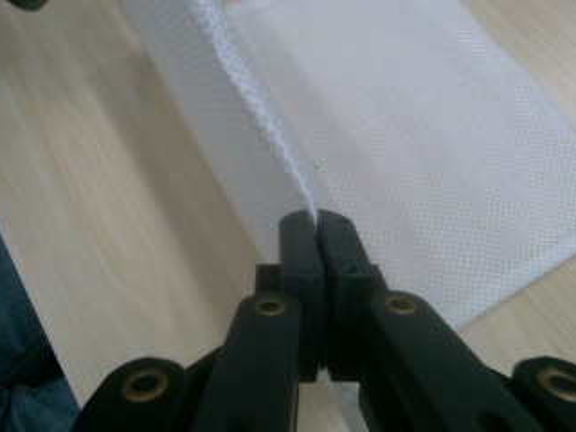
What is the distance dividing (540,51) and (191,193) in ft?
0.956

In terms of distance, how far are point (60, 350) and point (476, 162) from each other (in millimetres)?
298

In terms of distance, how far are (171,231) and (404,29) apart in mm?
240

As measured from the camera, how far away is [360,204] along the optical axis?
26.7 cm

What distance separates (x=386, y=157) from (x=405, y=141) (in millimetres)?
21

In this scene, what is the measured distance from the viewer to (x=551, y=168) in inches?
11.12

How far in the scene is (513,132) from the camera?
0.289m

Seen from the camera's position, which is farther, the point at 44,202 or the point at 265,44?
the point at 265,44

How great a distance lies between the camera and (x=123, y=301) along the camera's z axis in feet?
0.775

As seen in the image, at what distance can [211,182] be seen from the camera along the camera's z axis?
0.264 metres

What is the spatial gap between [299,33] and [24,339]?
1.078ft

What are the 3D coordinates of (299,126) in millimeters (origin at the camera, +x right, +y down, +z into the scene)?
(8, -64, 282)

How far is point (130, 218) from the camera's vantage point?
252mm

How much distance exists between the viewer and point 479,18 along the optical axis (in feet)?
1.042

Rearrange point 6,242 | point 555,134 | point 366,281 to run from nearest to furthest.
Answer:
point 366,281 < point 6,242 < point 555,134

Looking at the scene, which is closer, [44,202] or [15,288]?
[44,202]

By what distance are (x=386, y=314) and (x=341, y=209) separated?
0.653 feet

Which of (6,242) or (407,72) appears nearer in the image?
(6,242)

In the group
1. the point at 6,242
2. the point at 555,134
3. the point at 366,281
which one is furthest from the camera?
the point at 555,134

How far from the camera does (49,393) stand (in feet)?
0.964

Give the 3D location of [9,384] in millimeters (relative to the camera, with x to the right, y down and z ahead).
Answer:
(-218, 132, 298)

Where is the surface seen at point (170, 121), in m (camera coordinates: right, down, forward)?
(-0.084, -0.067, 0.276)

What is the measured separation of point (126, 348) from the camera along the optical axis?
0.228 meters
